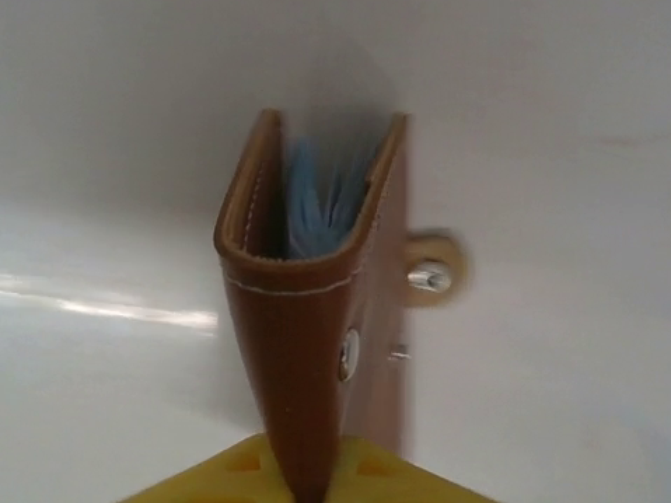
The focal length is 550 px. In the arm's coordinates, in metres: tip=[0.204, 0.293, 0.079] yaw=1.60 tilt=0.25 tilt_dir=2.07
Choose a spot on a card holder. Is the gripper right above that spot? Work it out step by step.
Card holder: at (315, 314)
Where the gripper would land: (261, 318)
Offset right in the image: about -0.002 m
Offset up in the image: about 0.033 m
Image right, in the arm's axes = (cos(yaw), sin(yaw)) = (cos(1.60), sin(1.60)) = (-0.029, 1.000)
Image up, in the arm's axes = (-sin(yaw), cos(yaw)) = (-1.000, -0.029)
Move = offset right * image right + offset up * image up = -0.002 * (-0.029, 1.000) + 0.033 * (-1.000, -0.029) = (-0.033, -0.003) m
Goal = tip + move = (0.204, 0.293) + (-0.033, -0.003) = (0.171, 0.290) m
Length of the move = sqrt((-0.033)^2 + (-0.003)^2) = 0.033 m
Lined up (within 0.02 m)? 0.033 >= 0.02, so no
